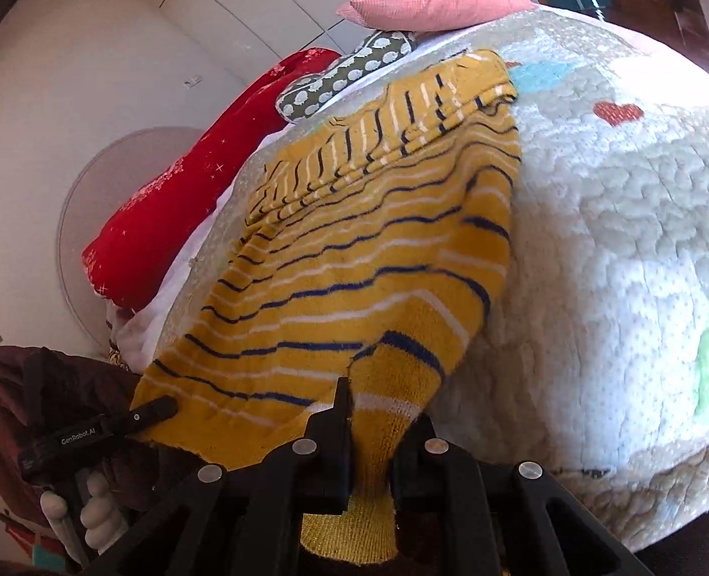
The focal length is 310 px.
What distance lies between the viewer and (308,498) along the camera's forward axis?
6.2 centimetres

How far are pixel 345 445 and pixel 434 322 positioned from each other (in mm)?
59

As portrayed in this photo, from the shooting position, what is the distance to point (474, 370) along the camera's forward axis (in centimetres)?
13.4

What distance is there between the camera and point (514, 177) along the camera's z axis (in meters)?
0.173

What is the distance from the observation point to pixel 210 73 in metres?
1.823

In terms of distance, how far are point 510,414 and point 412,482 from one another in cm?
6.9

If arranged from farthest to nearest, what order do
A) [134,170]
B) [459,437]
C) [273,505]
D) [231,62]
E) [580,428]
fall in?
1. [231,62]
2. [134,170]
3. [459,437]
4. [580,428]
5. [273,505]

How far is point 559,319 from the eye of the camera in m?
0.117

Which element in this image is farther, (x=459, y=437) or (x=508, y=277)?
(x=508, y=277)

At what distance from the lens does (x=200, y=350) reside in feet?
0.874

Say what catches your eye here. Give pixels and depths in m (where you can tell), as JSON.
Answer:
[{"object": "quilt", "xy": [619, 260], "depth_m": 0.105}, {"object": "red pillow", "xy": [194, 185], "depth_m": 0.797}, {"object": "pink pillow", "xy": [434, 0]}]

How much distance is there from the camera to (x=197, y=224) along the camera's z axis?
33.52 inches

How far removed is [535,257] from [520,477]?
0.115 metres

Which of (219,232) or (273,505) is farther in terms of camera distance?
(219,232)

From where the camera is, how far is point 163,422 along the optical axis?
8.22 inches

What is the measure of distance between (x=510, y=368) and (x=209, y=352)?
0.255 m

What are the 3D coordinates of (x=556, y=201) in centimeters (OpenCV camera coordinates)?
(11.6, -5.2, 14.5)

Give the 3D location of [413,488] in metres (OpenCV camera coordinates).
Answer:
(0.015, 0.050, 0.064)
